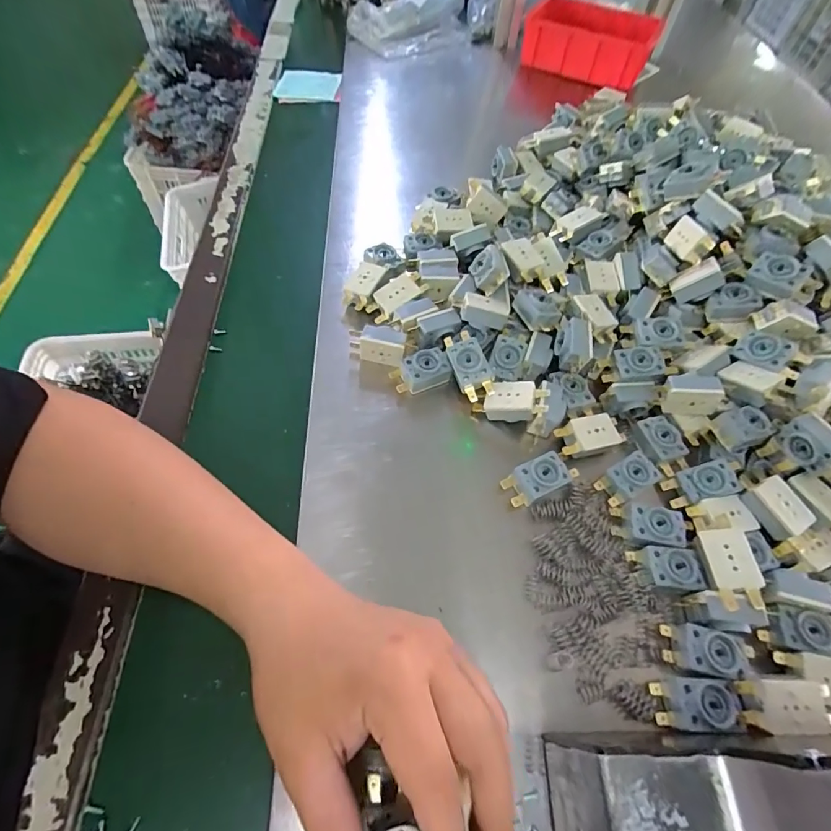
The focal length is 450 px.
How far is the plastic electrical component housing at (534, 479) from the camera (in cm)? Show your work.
Endpoints: (510, 503), (576, 468)
Real size ≈ 5.4 cm
Size in pixels = √((576 − 510)² + (503 − 468)²) = 75 px
Distance from the camera = focal length × real size ÷ size in pixels = 450 × 5.4 ÷ 75 = 32.4 cm
